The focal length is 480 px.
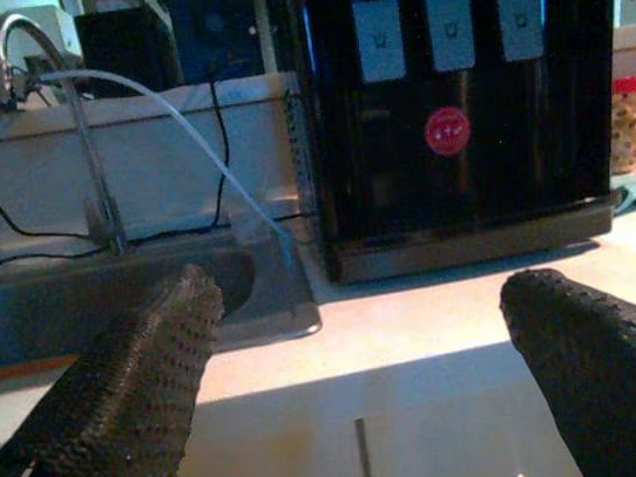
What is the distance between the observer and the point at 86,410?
6.1cm

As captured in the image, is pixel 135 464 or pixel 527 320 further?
pixel 527 320

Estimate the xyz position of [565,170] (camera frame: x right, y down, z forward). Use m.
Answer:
(0.243, -0.067, 0.460)

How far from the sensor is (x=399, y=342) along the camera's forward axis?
1.107ft

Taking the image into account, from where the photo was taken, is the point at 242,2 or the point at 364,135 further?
the point at 242,2

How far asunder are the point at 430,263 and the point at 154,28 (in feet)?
2.156

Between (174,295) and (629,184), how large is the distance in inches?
26.37

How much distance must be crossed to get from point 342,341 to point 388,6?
283mm

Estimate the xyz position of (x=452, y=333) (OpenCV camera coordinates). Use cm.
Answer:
(9.8, 6.9, 33.9)

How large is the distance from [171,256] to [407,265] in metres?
0.409

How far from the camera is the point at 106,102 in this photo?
0.722 m

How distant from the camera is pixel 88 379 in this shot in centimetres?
6.6

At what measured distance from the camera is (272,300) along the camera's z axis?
0.461m

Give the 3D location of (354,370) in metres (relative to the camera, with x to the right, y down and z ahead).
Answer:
(0.025, 0.087, 0.308)

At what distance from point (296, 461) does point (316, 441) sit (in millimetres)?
21

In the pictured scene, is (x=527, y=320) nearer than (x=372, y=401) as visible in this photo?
Yes

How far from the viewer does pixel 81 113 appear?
69.0 centimetres

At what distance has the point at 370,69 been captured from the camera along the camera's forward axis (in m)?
0.419

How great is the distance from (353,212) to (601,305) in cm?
36.6

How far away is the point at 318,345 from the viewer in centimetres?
35.3

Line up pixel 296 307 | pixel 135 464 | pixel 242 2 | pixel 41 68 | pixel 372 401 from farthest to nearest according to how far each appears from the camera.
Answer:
pixel 242 2 > pixel 41 68 > pixel 296 307 > pixel 372 401 > pixel 135 464

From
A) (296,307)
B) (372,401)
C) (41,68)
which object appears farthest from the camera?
(41,68)

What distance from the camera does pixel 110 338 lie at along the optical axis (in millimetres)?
74
